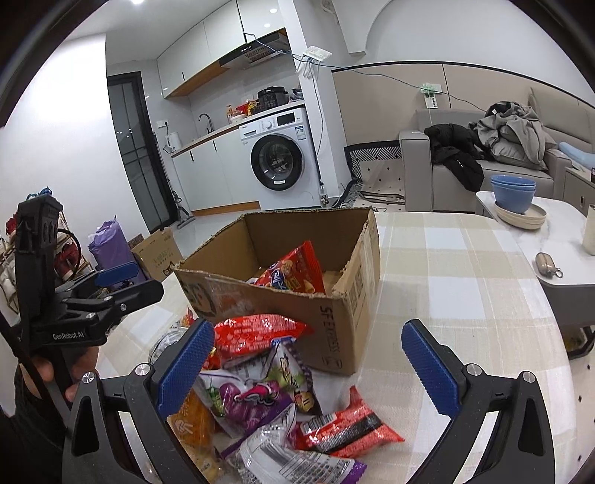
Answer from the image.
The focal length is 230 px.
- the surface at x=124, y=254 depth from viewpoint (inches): 46.8
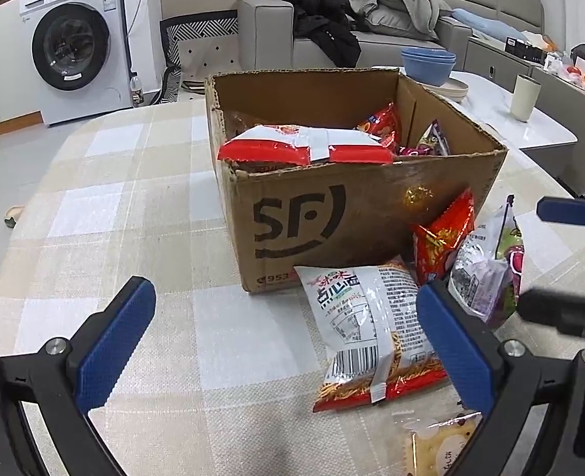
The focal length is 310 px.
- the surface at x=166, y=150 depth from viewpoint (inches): 17.8
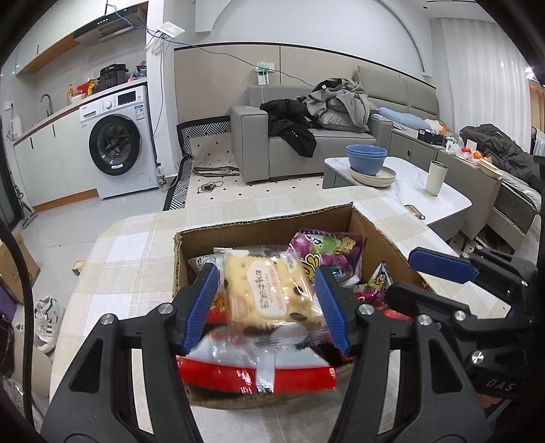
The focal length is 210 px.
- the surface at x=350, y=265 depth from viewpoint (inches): 8.1
